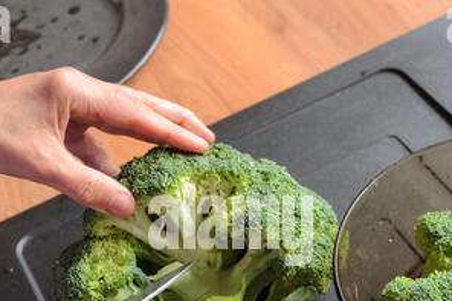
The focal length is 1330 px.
distance camera to the green broccoli seen at (x=222, y=263): 77.0 cm
